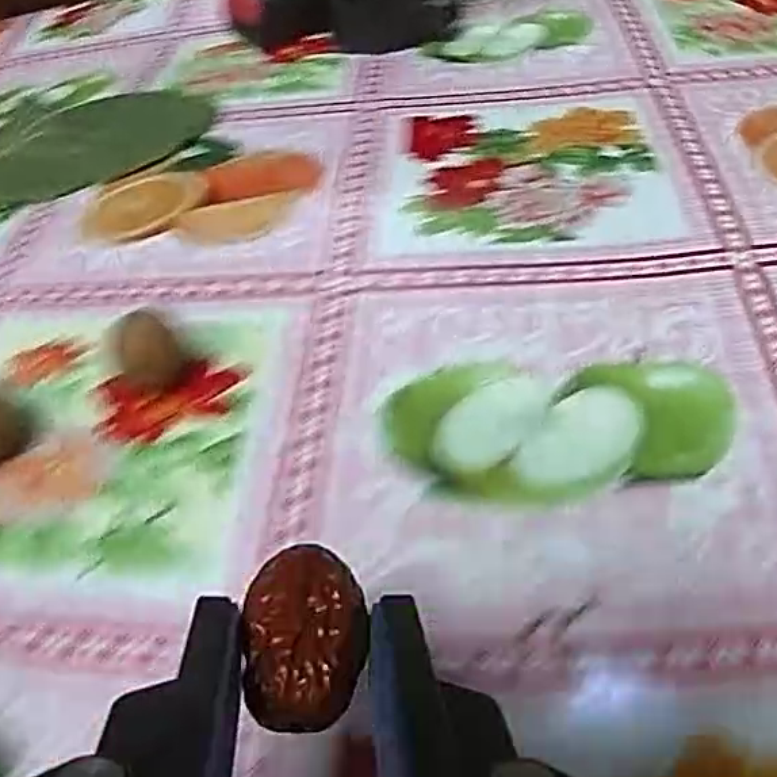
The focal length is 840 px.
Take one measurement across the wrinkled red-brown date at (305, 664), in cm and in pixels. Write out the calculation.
Physical size: about 2.8 cm
Edge pixels: (305, 544), (305, 733)
Size in pixels = 733 - 544 = 189 px
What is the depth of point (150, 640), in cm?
17.1
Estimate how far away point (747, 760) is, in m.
0.125
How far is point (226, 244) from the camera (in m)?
0.269
